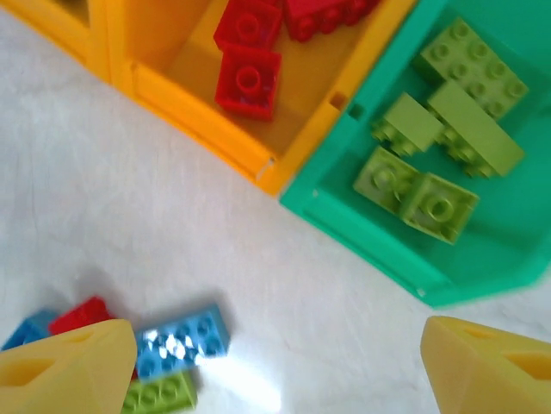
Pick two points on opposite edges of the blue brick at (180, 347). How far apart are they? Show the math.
Real span ≈ 3.4 cm
Edges: (171, 322), (188, 368)
Span in pixels = √((188 - 171)² + (368 - 322)²) = 49 px
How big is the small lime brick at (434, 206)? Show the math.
Real span ≈ 3.6 cm
Edges: (409, 193), (466, 222)
Span in pixels = √((466 - 409)² + (222 - 193)²) = 64 px
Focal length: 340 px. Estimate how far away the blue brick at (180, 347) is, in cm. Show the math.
Distance = focal length · real span / span in pixels = 340 · 3.4 / 49 = 23.6 cm
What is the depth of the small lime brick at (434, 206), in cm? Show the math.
Distance = focal length · real span / span in pixels = 340 · 3.6 / 64 = 19.1 cm
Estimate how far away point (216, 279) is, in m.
0.24
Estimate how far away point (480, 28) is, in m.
0.21
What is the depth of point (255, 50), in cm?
18.8
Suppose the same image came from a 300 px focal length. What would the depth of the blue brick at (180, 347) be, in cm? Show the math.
Distance = focal length · real span / span in pixels = 300 · 3.4 / 49 = 20.8 cm
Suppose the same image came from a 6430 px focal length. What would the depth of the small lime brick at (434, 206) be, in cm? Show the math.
Distance = focal length · real span / span in pixels = 6430 · 3.6 / 64 = 361.7 cm
